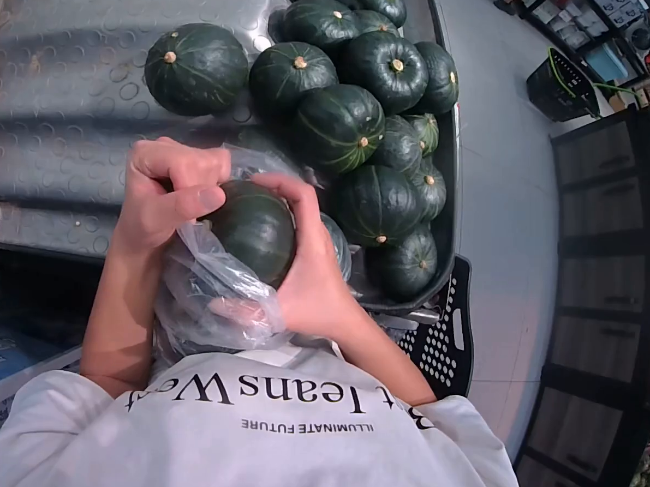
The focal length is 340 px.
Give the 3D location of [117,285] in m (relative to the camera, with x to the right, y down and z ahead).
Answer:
(-0.172, 0.032, 0.241)

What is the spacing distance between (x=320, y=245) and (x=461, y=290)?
0.910 meters

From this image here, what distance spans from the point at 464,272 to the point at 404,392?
2.629 feet

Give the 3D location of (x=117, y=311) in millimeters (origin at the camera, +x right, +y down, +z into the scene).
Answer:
(-180, 58, 248)

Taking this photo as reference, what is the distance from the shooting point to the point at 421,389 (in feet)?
1.085

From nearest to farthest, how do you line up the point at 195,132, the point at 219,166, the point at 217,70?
1. the point at 219,166
2. the point at 217,70
3. the point at 195,132

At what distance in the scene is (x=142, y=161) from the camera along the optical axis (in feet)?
0.607

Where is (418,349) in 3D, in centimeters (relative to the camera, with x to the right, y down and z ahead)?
(33.9, 35.2, 110.1)

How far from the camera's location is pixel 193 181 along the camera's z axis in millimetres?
189

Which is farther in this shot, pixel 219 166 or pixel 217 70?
pixel 217 70

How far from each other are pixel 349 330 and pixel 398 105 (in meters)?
0.236

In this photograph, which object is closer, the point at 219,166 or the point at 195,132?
the point at 219,166

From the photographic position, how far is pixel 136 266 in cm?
24.1

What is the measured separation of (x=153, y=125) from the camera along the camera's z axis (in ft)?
1.089

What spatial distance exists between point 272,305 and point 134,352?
17.2cm

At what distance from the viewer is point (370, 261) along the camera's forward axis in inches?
16.98

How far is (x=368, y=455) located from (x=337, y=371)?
0.093 meters

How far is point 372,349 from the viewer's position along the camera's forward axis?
0.282 meters

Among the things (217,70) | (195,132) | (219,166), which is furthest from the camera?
(195,132)

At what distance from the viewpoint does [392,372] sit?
297 millimetres

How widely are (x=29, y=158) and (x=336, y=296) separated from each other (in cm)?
42.7

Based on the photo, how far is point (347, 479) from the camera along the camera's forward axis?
0.171 m
